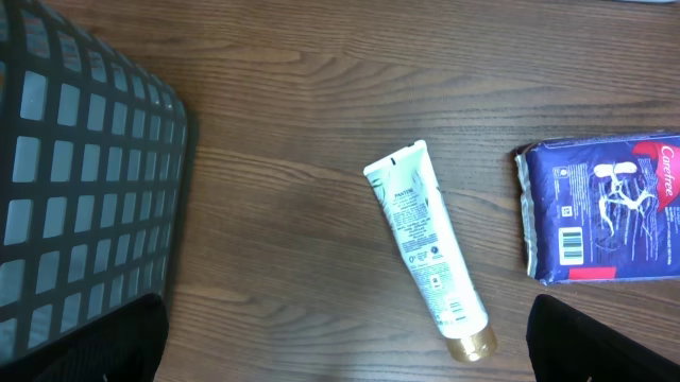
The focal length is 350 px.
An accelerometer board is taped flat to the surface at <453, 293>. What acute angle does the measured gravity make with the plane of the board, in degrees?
85 degrees.

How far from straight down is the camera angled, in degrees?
9 degrees.

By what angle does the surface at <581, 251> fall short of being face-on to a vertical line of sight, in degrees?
5 degrees.

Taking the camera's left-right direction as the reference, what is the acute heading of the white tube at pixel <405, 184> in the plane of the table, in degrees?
66 degrees.

